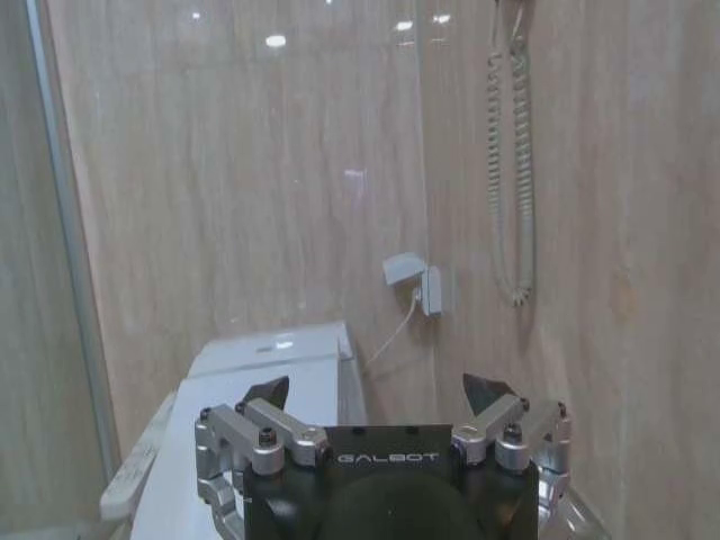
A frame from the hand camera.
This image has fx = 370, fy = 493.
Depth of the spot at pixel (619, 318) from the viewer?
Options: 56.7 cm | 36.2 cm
36.2 cm
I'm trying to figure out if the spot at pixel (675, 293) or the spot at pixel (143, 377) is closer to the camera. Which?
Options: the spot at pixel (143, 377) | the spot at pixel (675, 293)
the spot at pixel (675, 293)
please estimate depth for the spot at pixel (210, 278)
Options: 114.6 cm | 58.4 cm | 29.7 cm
114.6 cm
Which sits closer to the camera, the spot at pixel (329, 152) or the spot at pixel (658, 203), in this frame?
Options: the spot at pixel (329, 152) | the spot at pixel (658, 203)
the spot at pixel (658, 203)
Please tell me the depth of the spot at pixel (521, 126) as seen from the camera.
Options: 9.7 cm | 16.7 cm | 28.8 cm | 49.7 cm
49.7 cm
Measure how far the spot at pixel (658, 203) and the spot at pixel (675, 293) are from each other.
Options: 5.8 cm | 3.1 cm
5.8 cm
